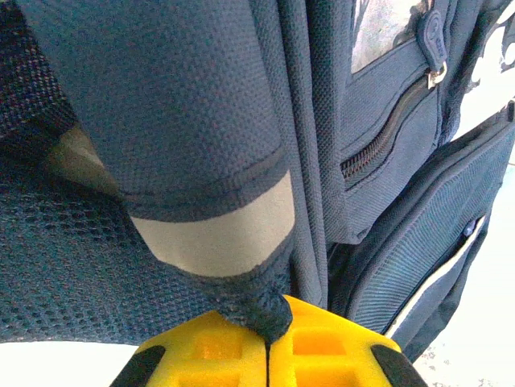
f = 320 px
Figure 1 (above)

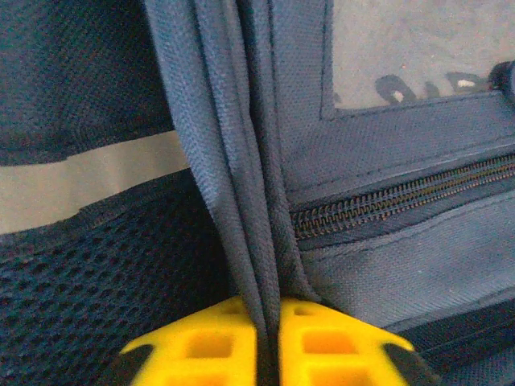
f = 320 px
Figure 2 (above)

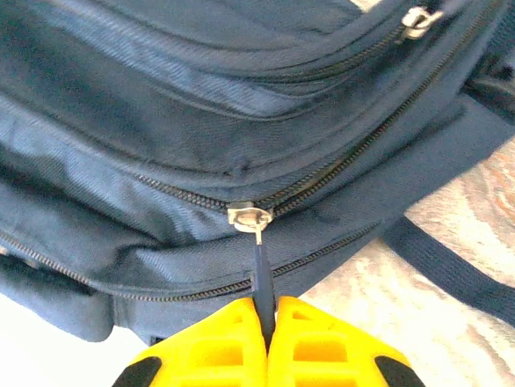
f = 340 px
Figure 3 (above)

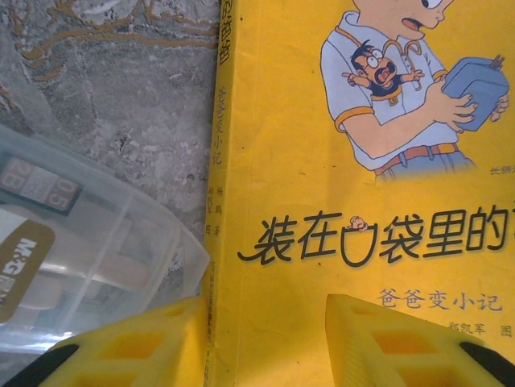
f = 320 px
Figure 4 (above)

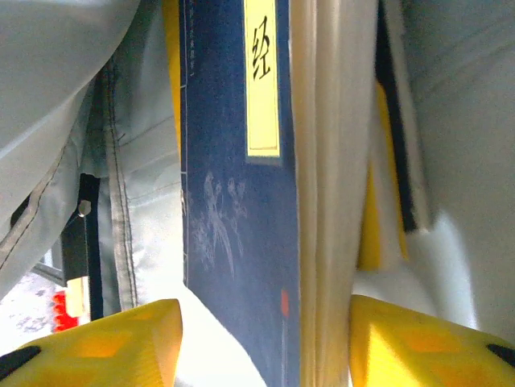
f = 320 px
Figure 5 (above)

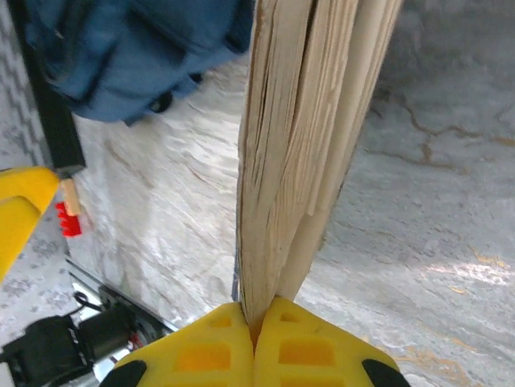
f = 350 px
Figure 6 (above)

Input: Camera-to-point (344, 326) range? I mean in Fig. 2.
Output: 69 mm
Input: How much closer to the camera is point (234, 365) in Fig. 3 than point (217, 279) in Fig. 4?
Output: 21 mm
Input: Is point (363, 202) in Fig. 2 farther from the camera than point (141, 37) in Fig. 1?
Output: yes
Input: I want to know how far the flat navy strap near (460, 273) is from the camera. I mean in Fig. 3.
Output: 203 mm
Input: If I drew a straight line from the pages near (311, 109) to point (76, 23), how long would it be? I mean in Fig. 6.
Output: 195 mm
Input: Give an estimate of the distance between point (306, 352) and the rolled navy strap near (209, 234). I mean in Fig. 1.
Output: 36 mm
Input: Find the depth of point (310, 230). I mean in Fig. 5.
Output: 78 mm
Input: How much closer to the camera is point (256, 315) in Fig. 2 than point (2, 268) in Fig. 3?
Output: 96 mm
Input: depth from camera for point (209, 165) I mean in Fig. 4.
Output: 101 mm
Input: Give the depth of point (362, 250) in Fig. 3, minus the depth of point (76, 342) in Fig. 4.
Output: 155 mm
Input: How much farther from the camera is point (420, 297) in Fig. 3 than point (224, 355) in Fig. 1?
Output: 142 mm
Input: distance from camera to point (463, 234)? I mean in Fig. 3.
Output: 217 mm
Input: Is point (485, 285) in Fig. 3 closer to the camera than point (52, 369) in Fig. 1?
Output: no
